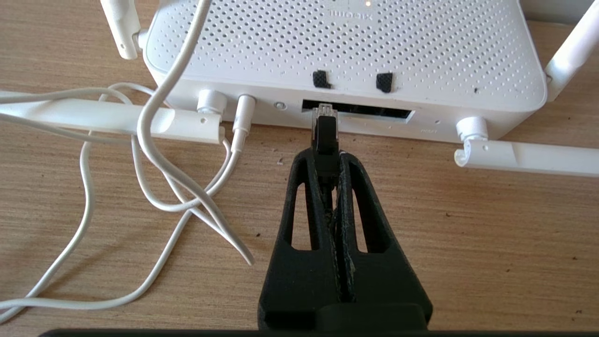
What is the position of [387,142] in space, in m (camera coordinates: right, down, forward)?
(0.048, -0.017, 0.167)

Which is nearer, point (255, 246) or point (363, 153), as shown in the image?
point (255, 246)

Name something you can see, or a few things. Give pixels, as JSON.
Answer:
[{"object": "ethernet cable", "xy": [324, 135]}]

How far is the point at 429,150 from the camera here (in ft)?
0.546

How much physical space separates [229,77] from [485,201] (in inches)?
5.69

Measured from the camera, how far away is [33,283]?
0.130 metres

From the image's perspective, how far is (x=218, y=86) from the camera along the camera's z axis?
0.139m

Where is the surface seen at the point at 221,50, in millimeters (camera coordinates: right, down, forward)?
(-37, -57, 141)

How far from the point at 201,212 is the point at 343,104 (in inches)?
3.36

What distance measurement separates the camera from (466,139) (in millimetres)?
145

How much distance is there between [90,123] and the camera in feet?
0.449

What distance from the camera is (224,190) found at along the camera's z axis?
15.1 cm

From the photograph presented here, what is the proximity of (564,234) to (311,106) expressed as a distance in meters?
0.147

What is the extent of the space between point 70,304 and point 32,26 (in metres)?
0.178

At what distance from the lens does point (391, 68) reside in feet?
0.464

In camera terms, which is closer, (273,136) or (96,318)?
(96,318)

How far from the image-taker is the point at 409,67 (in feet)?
0.467

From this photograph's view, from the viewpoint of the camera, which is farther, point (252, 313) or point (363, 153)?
point (363, 153)
